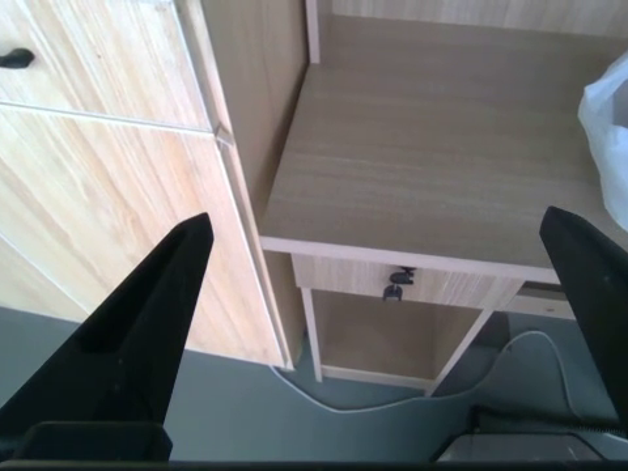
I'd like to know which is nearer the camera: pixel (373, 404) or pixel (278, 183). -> Pixel (278, 183)
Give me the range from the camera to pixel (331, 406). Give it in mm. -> ~1053 mm
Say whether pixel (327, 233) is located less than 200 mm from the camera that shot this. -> No
